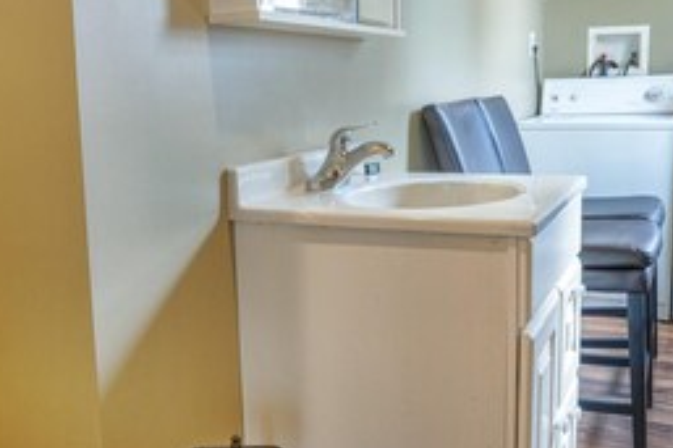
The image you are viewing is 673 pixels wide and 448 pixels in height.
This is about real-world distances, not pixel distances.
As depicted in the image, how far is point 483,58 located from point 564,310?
1.70 meters

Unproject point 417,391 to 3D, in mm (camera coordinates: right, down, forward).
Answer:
(136, 296, 1473)

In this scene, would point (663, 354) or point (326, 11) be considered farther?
point (663, 354)

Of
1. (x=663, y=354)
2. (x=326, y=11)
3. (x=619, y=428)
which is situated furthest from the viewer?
(x=663, y=354)

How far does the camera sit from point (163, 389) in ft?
4.49

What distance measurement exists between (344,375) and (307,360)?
77 mm

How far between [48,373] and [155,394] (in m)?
0.19

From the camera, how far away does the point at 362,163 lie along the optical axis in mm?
1917

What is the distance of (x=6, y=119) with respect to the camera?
1199mm

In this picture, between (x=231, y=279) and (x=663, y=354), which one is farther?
(x=663, y=354)

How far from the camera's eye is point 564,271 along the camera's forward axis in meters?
1.74

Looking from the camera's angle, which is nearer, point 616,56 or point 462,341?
point 462,341

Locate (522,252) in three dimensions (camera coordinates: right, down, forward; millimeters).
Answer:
(291, 46, 1361)

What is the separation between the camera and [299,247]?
4.97 ft

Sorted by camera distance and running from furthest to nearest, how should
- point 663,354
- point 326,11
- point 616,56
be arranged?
point 616,56 → point 663,354 → point 326,11

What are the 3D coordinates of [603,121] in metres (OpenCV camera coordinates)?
(1.13, -0.44, 3.69)

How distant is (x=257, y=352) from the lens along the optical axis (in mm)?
1594

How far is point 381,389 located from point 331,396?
10 cm

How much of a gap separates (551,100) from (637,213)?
4.36 feet

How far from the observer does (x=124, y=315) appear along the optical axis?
126cm

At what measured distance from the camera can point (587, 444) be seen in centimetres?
254

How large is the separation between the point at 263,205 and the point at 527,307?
50 centimetres

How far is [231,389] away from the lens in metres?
1.59
